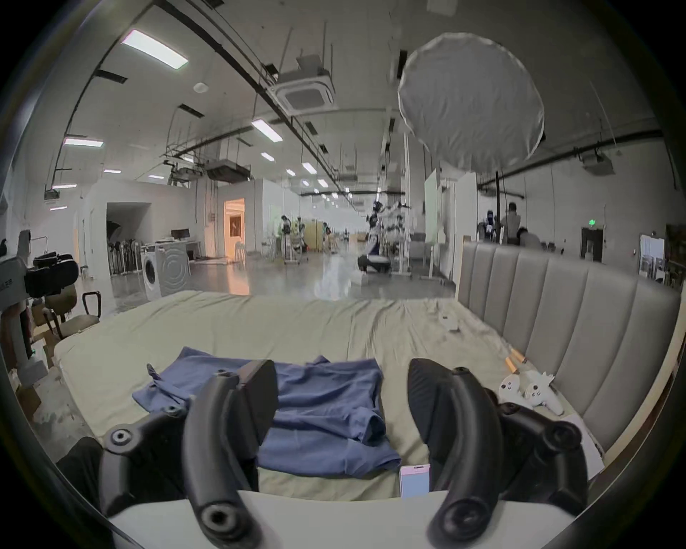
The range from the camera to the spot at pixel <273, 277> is 158.1 in.
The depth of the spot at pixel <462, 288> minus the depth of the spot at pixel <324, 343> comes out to 12.4 in.
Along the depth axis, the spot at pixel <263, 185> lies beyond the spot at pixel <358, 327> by 229.9 in.
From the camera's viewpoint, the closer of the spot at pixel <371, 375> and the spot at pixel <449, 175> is the spot at pixel <371, 375>.
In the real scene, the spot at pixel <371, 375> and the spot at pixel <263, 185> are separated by 304.7 in, point to point.
